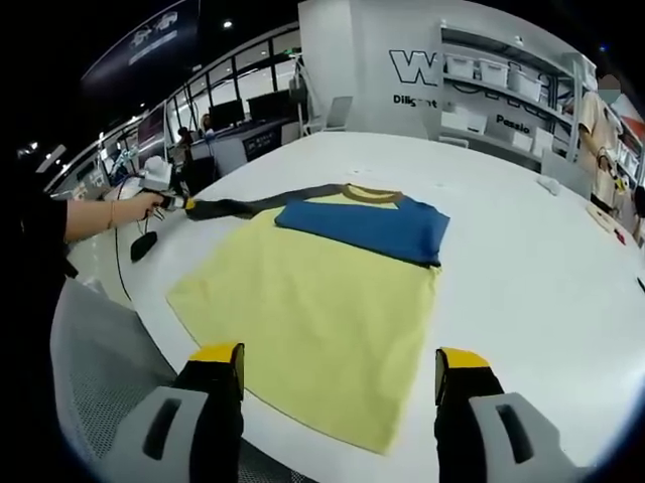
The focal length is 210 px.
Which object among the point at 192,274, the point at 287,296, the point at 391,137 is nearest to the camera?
the point at 287,296

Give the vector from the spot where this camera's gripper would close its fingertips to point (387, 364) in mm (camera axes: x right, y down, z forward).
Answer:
(42, 57, 58)

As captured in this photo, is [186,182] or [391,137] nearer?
[391,137]

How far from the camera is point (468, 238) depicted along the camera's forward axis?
1.039 ft

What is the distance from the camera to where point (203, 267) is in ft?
1.041

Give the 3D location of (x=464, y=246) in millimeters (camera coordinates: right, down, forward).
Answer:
(216, -10, 305)

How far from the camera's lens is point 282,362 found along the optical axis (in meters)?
0.197

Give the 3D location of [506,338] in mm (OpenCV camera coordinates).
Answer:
(209, 105, 178)

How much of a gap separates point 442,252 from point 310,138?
36.93 inches

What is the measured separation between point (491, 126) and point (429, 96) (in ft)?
2.647

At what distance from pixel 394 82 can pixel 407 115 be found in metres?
0.458

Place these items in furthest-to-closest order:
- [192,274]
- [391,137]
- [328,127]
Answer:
1. [328,127]
2. [391,137]
3. [192,274]

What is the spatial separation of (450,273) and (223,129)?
3.017 metres

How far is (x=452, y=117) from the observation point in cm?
144.6

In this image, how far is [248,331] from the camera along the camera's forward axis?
226 mm

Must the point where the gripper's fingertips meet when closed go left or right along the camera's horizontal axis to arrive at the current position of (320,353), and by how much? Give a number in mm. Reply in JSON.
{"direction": "left", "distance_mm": 25}

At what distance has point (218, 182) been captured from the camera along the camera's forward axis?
635mm

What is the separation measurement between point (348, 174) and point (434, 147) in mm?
515

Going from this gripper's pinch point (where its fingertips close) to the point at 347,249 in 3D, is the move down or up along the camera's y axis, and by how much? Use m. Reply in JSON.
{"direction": "up", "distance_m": 0.060}

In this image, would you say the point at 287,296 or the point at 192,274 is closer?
the point at 287,296

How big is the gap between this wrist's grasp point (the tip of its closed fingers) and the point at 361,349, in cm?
8.9

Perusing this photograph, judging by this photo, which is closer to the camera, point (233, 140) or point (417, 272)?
point (417, 272)

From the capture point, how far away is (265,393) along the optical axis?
17.1 centimetres

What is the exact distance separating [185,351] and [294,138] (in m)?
2.676

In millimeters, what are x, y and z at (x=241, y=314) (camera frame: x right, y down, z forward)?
(-117, 79, 244)

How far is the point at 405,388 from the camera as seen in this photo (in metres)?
0.165

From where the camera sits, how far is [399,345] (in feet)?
0.656
